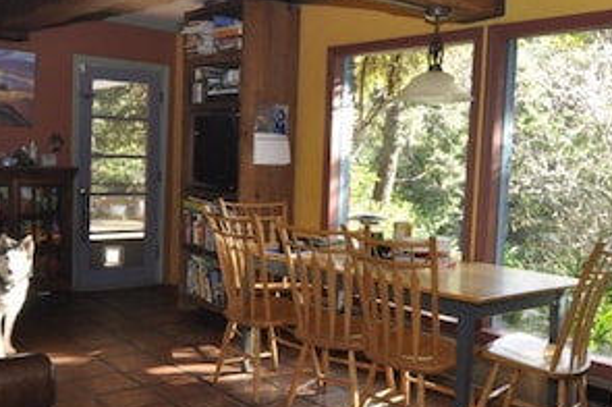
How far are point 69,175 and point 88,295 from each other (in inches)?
43.0

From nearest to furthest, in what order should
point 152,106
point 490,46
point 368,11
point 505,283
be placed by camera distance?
point 505,283
point 490,46
point 368,11
point 152,106

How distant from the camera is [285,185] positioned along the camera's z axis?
5.11 meters

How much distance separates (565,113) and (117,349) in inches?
128

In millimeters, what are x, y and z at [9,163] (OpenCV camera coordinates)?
(-2343, -322, 5552)

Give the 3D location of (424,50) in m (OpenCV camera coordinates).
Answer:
(0.75, -0.96, 4.35)

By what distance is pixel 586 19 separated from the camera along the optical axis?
3.41m

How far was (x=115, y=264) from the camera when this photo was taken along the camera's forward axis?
6351 millimetres

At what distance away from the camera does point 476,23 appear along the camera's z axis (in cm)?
390

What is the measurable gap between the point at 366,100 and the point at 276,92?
2.12 ft

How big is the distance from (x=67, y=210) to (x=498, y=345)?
3799 mm

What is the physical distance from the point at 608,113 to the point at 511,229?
1131 mm

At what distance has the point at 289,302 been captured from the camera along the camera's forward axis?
4.00 metres

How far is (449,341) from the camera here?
3305mm

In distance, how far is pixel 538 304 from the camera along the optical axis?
3181mm

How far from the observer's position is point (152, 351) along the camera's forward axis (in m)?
4.51

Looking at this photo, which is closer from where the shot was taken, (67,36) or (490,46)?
(490,46)

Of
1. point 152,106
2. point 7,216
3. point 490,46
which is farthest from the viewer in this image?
point 152,106

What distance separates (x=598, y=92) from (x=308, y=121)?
197cm

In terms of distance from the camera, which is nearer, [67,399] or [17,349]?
[67,399]

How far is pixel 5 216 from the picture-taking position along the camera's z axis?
17.8ft

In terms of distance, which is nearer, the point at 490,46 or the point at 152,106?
the point at 490,46

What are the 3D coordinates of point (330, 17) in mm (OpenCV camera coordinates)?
(177, -1298, 4831)
